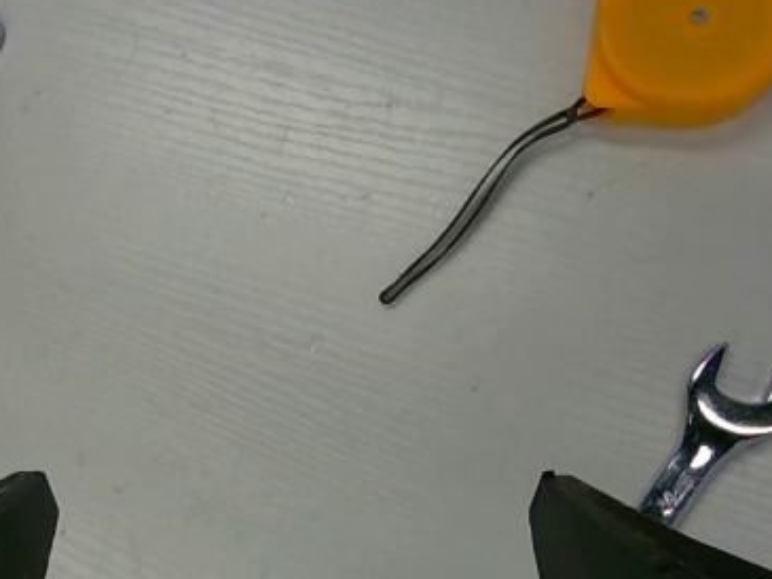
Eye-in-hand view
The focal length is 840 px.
Where is the small wrench at [720, 425] left-right relative to the gripper fingers, and how far? Tell me briefly.
4.9 inches right, approximately.
